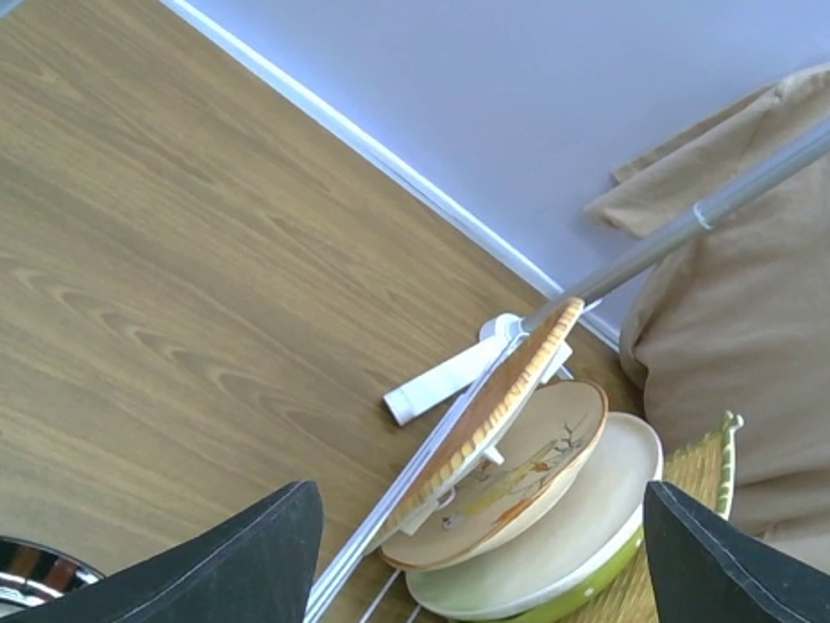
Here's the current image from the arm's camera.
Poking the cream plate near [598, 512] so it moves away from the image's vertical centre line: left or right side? left
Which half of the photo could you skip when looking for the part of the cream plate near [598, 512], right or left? left
